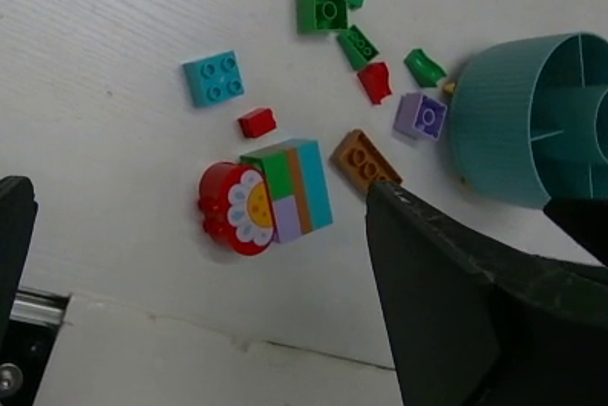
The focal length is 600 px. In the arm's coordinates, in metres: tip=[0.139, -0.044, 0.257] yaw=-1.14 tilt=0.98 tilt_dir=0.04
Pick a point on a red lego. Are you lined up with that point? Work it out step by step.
Red lego: at (258, 123)
Where the gripper would land if it went straight down: (11, 150)
Offset right in the picture ≈ 0.168 m
Offset up in the picture ≈ 0.016 m
Picture right, in the arm's axes = (cos(yaw), sin(yaw)) = (cos(-1.14), sin(-1.14)) = (0.418, -0.909)
Picture up, in the arm's axes = (-sin(yaw), cos(yaw)) = (0.909, 0.418)
Move = offset right × picture right + offset up × picture up = 0.168 × (0.418, -0.909) + 0.016 × (0.909, 0.418) = (0.085, -0.146) m
Goal = tip + move = (0.139, -0.044) + (0.085, -0.146) = (0.224, -0.190) m
Length of the move = √(0.085² + (-0.146)²) = 0.169 m
Lined up (within 0.02 m)? 0.169 ≥ 0.02, so no
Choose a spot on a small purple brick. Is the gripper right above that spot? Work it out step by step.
Small purple brick: at (421, 115)
Where the gripper would land if it went straight down: (11, 150)
Offset right in the picture ≈ 0.323 m
Offset up in the picture ≈ 0.023 m
Picture right, in the arm's axes = (cos(yaw), sin(yaw)) = (cos(-1.14), sin(-1.14)) = (0.418, -0.909)
Picture up, in the arm's axes = (-sin(yaw), cos(yaw)) = (0.909, 0.418)
Move = offset right × picture right + offset up × picture up = 0.323 × (0.418, -0.909) + 0.023 × (0.909, 0.418) = (0.156, -0.284) m
Goal = tip + move = (0.139, -0.044) + (0.156, -0.284) = (0.295, -0.328) m
Length of the move = √(0.156² + (-0.284)²) = 0.324 m
Lined up (within 0.02 m)? 0.324 ≥ 0.02, so no
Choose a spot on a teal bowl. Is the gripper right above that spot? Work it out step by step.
Teal bowl: at (544, 127)
Where the gripper would land if it went straight down: (11, 150)
Offset right in the picture ≈ 0.395 m
Offset up in the picture ≈ 0.013 m
Picture right, in the arm's axes = (cos(yaw), sin(yaw)) = (cos(-1.14), sin(-1.14)) = (0.418, -0.909)
Picture up, in the arm's axes = (-sin(yaw), cos(yaw)) = (0.909, 0.418)
Move = offset right × picture right + offset up × picture up = 0.395 × (0.418, -0.909) + 0.013 × (0.909, 0.418) = (0.177, -0.354) m
Goal = tip + move = (0.139, -0.044) + (0.177, -0.354) = (0.316, -0.398) m
Length of the move = √(0.177² + (-0.354)²) = 0.396 m
Lined up (within 0.02 m)? 0.396 ≥ 0.02, so no
